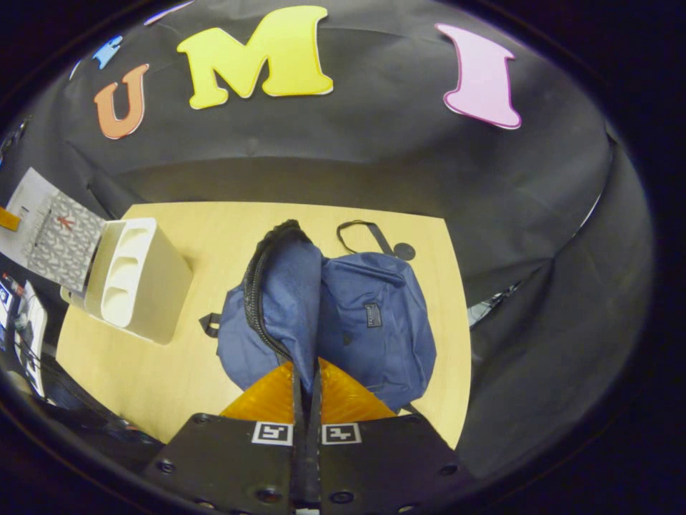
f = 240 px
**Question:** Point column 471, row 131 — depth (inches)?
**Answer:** 15.9 in

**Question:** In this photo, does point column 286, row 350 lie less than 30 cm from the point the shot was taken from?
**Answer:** Yep

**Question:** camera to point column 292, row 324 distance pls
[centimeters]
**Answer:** 12.9 cm

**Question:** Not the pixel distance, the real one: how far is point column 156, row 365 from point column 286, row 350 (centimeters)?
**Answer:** 50.2 cm

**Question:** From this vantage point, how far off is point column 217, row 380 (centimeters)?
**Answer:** 36.4 cm

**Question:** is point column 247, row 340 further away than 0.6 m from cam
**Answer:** Nope

